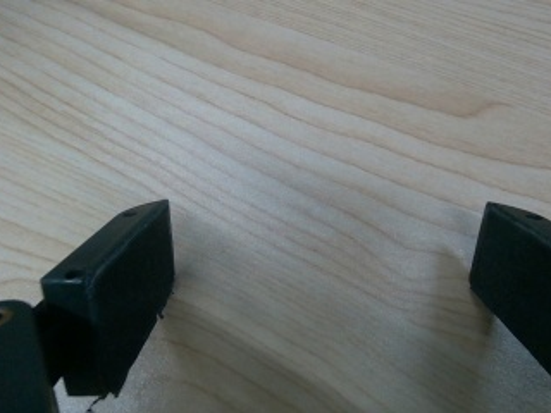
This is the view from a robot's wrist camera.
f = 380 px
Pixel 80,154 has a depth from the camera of 0.124 meters.
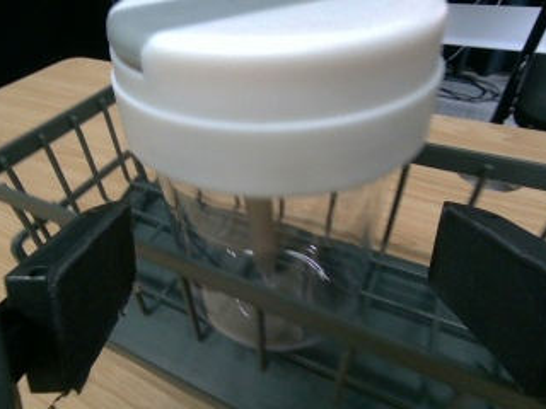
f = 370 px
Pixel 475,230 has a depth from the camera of 0.080 meters.
